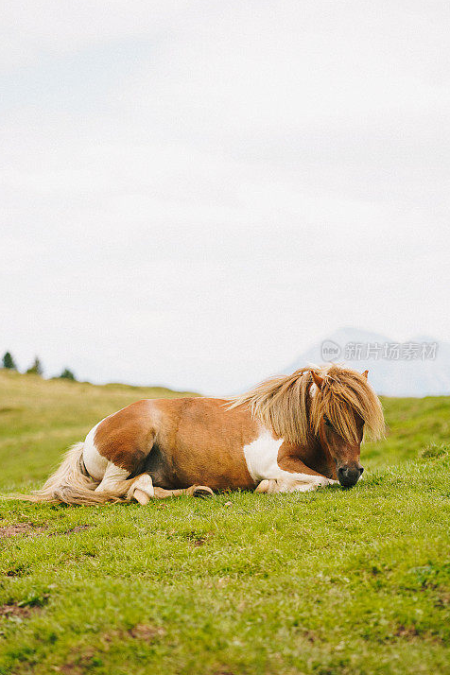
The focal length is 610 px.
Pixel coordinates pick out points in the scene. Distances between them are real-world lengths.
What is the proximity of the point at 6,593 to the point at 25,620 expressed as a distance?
35.1 inches

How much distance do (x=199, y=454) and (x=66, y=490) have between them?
243 cm

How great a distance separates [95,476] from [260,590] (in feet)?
19.6

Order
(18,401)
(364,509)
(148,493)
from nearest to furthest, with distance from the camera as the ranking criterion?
(364,509) < (148,493) < (18,401)

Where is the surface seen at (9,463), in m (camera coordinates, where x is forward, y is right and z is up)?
(30.91, -10.99, -6.47)

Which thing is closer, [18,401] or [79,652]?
[79,652]

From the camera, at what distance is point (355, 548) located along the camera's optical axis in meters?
6.74

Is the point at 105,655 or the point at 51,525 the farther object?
the point at 51,525

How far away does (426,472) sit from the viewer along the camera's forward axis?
10.9 metres

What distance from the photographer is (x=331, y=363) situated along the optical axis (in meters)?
10.6

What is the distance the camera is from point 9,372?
254 feet

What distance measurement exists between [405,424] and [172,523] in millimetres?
19333

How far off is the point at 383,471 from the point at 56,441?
2787 centimetres

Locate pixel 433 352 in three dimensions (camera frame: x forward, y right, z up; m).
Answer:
(19.95, 6.80, -0.49)

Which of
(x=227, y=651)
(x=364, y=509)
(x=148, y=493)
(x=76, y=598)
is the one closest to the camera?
(x=227, y=651)

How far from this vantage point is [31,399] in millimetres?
56175

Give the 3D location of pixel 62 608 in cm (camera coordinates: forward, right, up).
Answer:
(552, -149, -249)

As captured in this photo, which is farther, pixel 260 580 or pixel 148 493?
pixel 148 493

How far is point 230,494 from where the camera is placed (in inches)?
410

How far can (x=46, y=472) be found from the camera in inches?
1005

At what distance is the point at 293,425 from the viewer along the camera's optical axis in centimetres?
1070

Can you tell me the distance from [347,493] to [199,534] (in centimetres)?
271

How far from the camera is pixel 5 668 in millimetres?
4942
